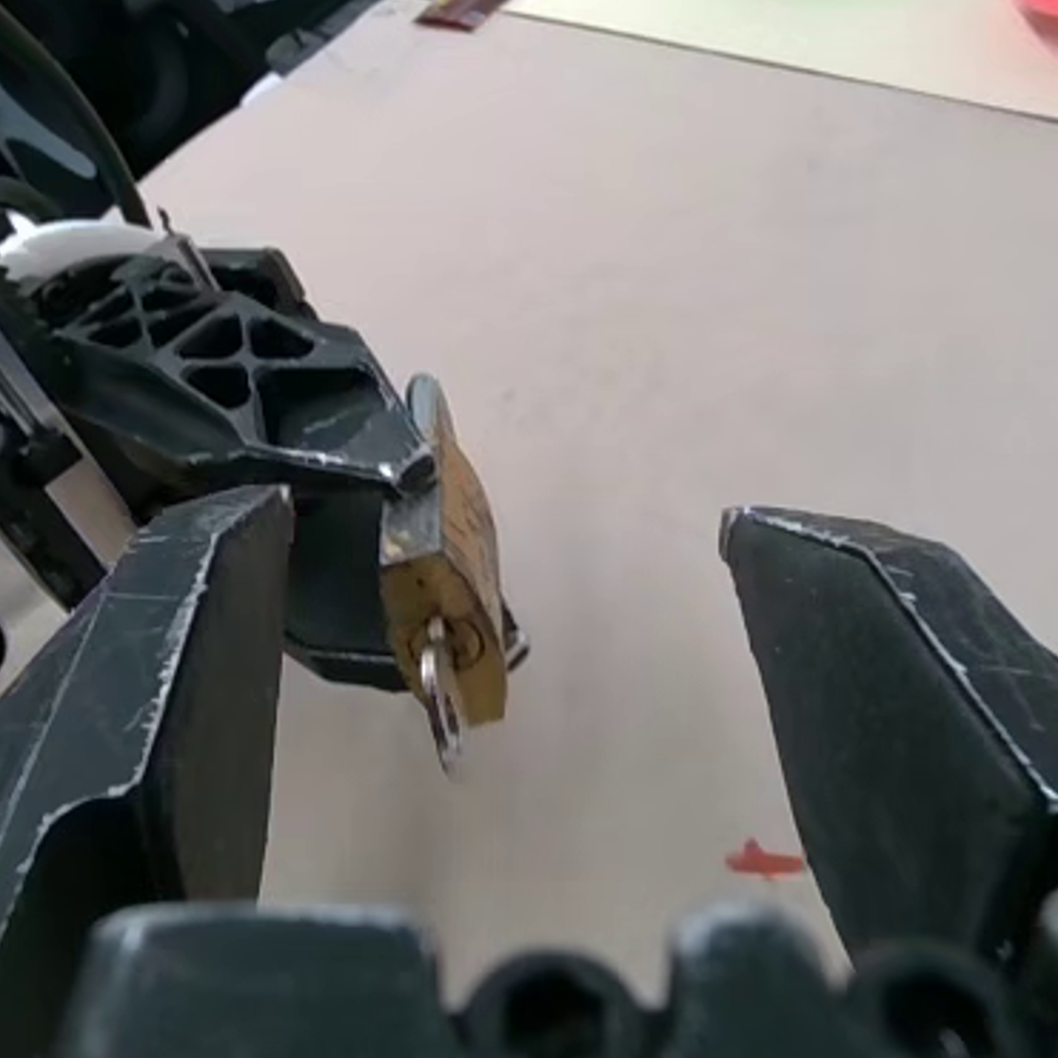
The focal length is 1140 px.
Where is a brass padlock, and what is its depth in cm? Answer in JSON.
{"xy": [440, 540], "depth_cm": 11.8}
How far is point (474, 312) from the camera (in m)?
0.40
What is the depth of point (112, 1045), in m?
0.05
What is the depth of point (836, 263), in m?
0.33
